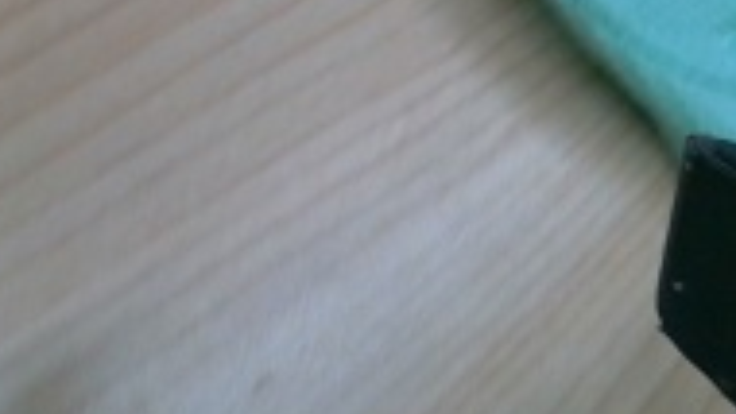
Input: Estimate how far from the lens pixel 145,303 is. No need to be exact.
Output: roughly 5 inches
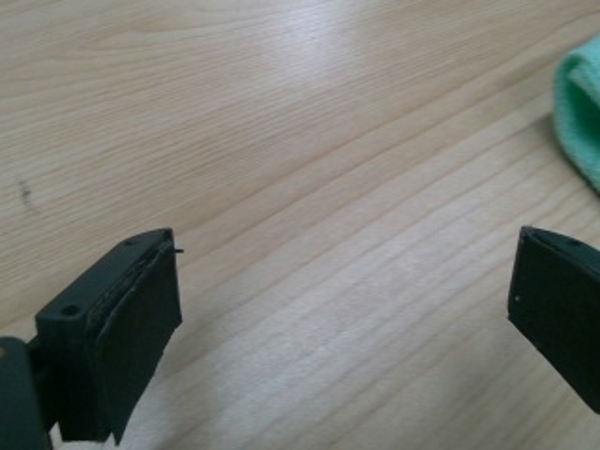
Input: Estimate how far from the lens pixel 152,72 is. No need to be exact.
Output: roughly 6 inches
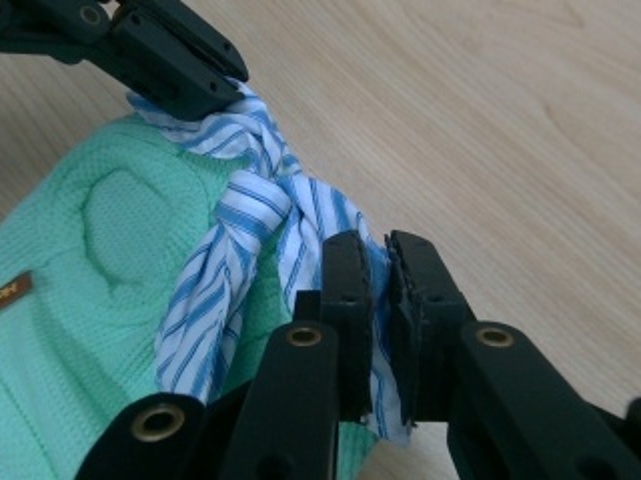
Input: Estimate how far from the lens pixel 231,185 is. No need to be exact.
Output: roughly 4 inches
